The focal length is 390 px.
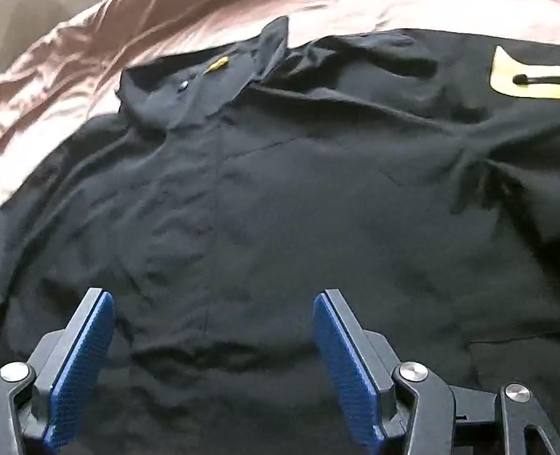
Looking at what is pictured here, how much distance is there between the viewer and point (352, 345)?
9.4cm

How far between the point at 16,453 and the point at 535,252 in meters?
0.25

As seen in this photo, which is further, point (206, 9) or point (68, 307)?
point (206, 9)

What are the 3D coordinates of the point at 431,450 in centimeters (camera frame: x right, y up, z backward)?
(2.9, -4.1, -6.1)

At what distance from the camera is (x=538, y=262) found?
0.20 m

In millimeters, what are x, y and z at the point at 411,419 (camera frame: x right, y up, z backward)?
(28, -38, -71)

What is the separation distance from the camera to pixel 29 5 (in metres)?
0.75

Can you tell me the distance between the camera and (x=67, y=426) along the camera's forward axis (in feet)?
0.23

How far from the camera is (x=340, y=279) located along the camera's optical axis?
0.25m

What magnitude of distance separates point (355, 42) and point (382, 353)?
33.6 cm

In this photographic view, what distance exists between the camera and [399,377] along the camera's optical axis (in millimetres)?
82

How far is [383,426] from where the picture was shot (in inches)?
2.88

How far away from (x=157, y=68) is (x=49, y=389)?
1.579 ft

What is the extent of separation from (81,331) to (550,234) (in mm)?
240

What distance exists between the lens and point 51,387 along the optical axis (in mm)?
69
